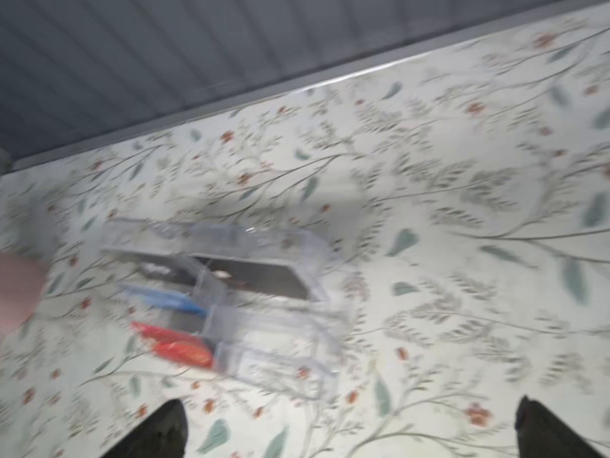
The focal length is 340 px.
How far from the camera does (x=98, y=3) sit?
0.411 metres

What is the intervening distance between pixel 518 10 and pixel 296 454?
46.3 cm

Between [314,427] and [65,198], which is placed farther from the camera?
[65,198]

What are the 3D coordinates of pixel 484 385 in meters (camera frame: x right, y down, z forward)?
(0.128, 0.105, 0.222)

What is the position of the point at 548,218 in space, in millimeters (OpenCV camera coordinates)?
(195, -8, 241)

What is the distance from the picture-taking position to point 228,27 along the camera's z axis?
0.412 m

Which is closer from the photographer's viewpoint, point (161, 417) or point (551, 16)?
point (161, 417)

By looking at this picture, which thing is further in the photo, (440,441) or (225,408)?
(225,408)

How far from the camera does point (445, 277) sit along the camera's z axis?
10.33 inches

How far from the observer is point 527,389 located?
20.9cm

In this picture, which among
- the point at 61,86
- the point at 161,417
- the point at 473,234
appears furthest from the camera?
the point at 61,86

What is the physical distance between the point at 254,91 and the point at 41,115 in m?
0.359

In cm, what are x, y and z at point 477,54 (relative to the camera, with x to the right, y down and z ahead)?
(18.4, -17.3, 33.2)

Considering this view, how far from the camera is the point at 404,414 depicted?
0.240m

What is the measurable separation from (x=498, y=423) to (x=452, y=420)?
1.20 inches

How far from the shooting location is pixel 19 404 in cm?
43.2

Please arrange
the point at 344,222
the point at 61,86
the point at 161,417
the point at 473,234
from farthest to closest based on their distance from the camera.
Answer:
1. the point at 61,86
2. the point at 344,222
3. the point at 473,234
4. the point at 161,417

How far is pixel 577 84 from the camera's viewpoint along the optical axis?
26.9cm

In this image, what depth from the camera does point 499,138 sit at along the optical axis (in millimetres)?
286

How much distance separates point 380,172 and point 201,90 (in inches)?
12.17

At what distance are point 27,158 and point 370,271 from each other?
0.709 meters

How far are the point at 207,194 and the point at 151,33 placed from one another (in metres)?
0.190

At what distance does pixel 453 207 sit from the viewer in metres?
0.282
